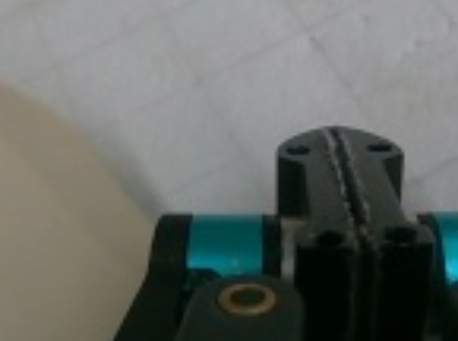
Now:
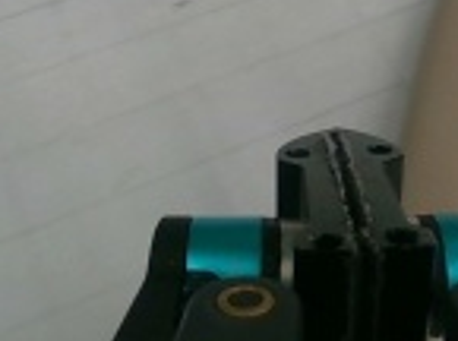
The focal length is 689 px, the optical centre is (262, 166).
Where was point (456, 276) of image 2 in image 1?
on the gripper
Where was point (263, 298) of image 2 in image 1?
on the gripper
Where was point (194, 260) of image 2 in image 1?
on the gripper
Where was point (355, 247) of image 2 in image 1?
on the gripper
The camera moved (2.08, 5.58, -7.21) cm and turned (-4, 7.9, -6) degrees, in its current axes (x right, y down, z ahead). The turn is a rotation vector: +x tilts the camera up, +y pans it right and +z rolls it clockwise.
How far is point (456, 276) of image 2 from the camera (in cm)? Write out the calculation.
Same point in image 1: it moves with the camera, so can't triangulate
Depth by eye ≈ 7.5 cm
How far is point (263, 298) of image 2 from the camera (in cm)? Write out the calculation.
Same point in image 1: it moves with the camera, so can't triangulate
Depth by eye ≈ 6.8 cm
